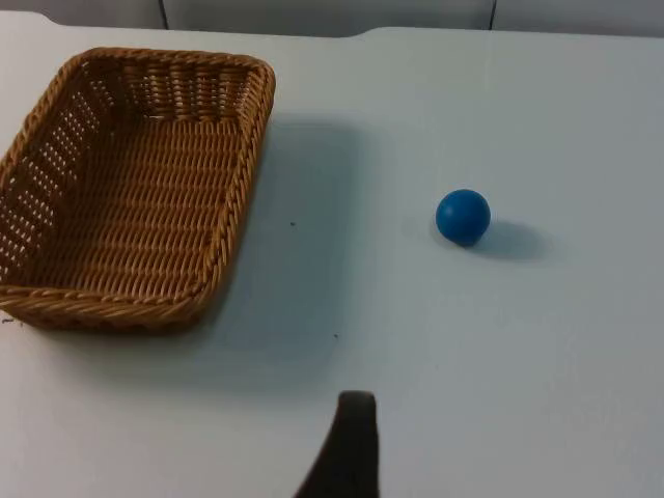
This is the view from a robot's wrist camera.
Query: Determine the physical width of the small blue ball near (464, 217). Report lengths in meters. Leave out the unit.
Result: 0.043
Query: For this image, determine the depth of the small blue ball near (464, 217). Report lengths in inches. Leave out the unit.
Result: 19.5
